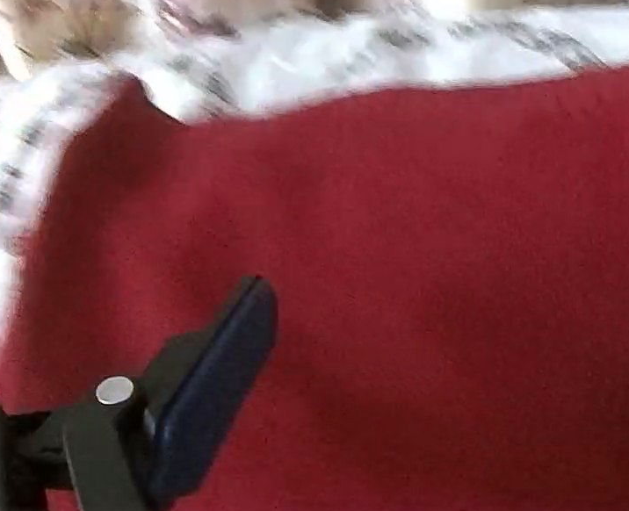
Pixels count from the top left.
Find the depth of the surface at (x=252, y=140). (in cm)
21.7 cm

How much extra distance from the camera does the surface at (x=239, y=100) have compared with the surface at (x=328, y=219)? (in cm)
9.8 cm

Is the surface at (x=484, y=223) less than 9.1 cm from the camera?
no

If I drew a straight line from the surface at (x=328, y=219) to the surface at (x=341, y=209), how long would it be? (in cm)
0.6 cm

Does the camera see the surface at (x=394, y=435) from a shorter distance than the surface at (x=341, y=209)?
yes

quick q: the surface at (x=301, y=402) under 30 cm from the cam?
yes

